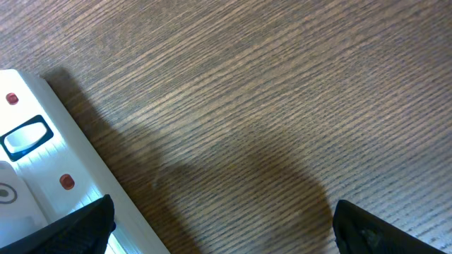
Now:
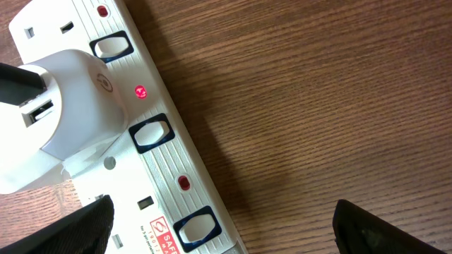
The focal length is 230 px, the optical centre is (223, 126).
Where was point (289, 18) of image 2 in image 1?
[214, 63]
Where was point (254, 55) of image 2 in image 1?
[186, 111]
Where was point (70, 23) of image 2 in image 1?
out of view
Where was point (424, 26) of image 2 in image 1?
[355, 42]
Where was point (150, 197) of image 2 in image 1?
out of view
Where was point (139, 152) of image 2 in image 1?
out of view
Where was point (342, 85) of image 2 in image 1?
[287, 124]
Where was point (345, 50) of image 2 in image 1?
[280, 84]
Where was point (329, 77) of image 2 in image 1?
[271, 117]
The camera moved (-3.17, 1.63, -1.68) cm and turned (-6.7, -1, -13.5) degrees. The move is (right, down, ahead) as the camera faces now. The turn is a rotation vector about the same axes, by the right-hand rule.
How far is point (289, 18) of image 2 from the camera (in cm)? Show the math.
In image 1: (214, 63)
Lens distortion: small
With the camera's turn undone = (214, 63) rotated by (6.7, 1, 13.5) degrees = (237, 33)
Parallax in x = 237 − 289 = -52 px
Pixels from centre = 237 − 223 = 14 px
Depth = (focal length × move right − pixels from centre × move ahead) / parallax = (230 × (-3.17) − 14 × (-1.68)) / (-52) = (-729.1 − (-23.52)) / (-52) = -705.58 / (-52) = 13.6 cm
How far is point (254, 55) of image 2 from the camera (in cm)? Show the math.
In image 1: (186, 111)
Lens distortion: small
With the camera's turn undone = (186, 111) rotated by (6.7, 1, 13.5) degrees = (197, 76)
Parallax in x = 197 − 254 = -57 px
Pixels from centre = 197 − 223 = -26 px
Depth = (focal length × move right − pixels from centre × move ahead) / parallax = (230 × (-3.17) − (-26) × (-1.68)) / (-57) = (-729.1 − 43.68) / (-57) = -772.78 / (-57) = 13.6 cm
